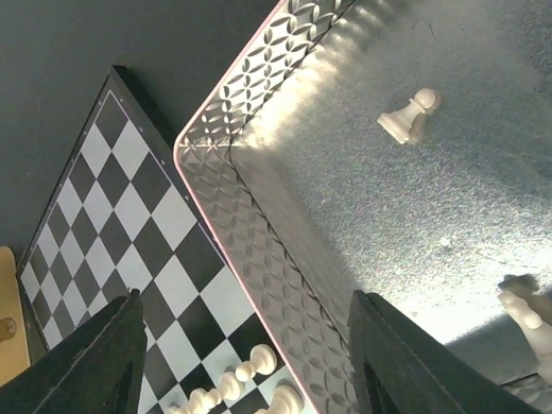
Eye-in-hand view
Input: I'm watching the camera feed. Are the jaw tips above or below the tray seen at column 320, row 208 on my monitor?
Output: below
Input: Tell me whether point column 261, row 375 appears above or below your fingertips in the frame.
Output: below
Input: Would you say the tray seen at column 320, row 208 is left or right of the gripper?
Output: right
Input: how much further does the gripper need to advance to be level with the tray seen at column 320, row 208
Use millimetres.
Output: 115
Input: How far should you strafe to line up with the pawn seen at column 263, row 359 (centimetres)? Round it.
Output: right 1
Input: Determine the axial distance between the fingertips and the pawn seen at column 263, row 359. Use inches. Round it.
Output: 3
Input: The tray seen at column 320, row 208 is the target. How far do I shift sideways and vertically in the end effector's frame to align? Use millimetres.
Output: right 39; down 39
